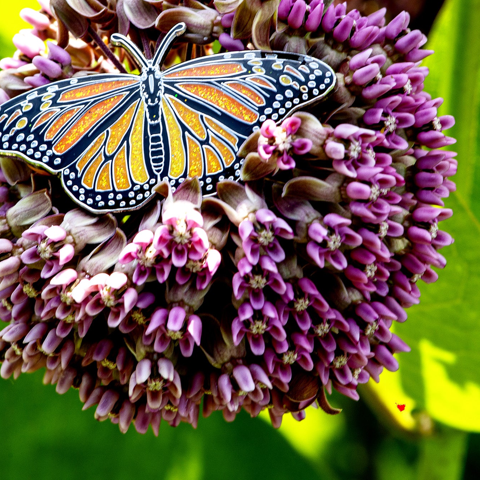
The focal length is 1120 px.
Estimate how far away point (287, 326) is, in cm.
14.9
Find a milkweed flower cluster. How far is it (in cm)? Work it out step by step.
Location: (232, 249)
Edge pixels: (5, 374), (406, 14)
Apparent size = √((406 - 5)² + (374 - 14)²) = 539 px
Actual size ≈ 7.3 cm
Distance from the camera = focal length × actual size / apparent size = 1120 × 7.3 / 539 = 15.2 cm
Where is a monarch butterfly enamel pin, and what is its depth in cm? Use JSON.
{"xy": [152, 121], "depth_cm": 15.0}
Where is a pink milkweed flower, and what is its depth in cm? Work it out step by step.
Location: (186, 244)
Edge pixels: (170, 204), (204, 287)
Apparent size = √((204 - 170)² + (287 - 204)²) = 90 px
Actual size ≈ 1.1 cm
Distance from the camera = focal length × actual size / apparent size = 1120 × 1.1 / 90 = 13.7 cm
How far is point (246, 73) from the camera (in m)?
0.15
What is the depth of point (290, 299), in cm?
14.4
